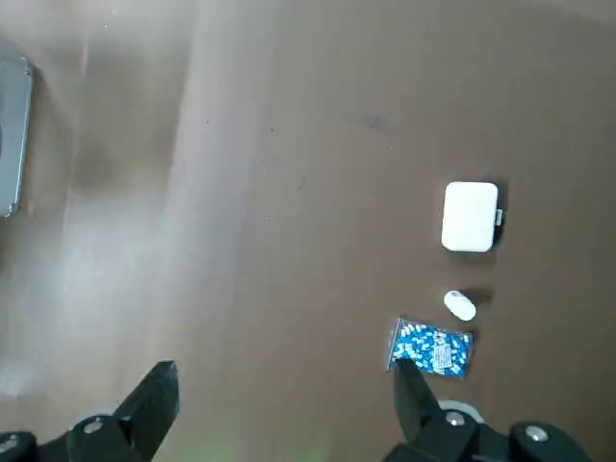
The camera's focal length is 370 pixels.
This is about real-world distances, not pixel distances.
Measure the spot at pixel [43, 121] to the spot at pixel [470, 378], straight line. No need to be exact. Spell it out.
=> thirty-three inches
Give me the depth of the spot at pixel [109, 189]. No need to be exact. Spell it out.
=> twenty-four inches
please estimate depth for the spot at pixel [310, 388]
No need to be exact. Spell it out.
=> twenty-six inches
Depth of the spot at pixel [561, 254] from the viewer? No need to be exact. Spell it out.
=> twenty-four inches
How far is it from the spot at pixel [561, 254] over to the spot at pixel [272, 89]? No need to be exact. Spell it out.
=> twenty-one inches
